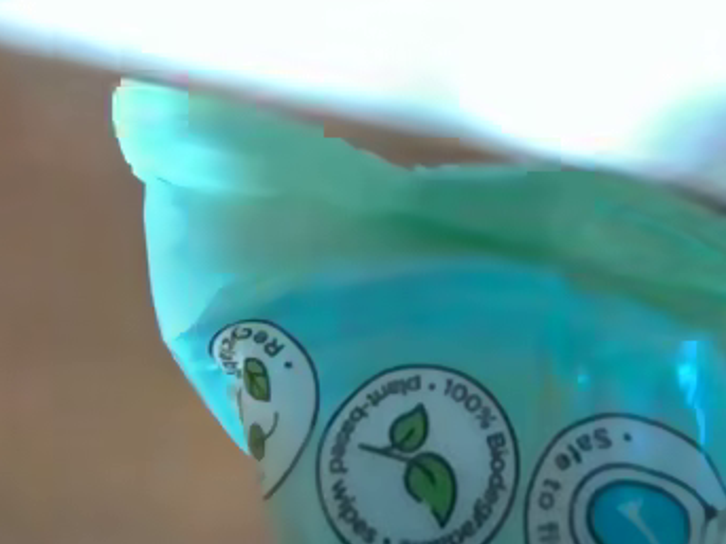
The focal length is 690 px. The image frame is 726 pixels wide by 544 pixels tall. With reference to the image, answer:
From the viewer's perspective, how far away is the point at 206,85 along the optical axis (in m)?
0.636

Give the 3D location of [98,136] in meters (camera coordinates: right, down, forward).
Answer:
(-0.222, -0.116, 0.620)

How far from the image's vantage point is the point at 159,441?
49.1 centimetres

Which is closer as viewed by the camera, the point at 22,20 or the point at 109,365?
the point at 109,365

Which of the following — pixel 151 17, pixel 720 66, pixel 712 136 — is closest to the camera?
pixel 720 66

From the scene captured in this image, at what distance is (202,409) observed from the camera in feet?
1.648

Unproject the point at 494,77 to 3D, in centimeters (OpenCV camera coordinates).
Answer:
(10.4, -15.4, 53.0)

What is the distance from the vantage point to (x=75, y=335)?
1.741 ft

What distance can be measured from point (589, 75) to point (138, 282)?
0.377 meters

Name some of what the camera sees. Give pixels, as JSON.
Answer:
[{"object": "teal pouch", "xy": [481, 394]}]

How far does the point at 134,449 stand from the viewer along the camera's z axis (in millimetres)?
489

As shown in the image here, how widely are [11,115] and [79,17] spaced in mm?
103

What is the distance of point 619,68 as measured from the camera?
485 mm

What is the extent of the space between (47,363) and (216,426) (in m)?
0.130

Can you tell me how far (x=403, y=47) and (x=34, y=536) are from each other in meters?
0.418

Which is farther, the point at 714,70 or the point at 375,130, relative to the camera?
the point at 375,130

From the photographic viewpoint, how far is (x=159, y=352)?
1.718ft

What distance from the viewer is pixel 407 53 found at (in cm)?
53.5
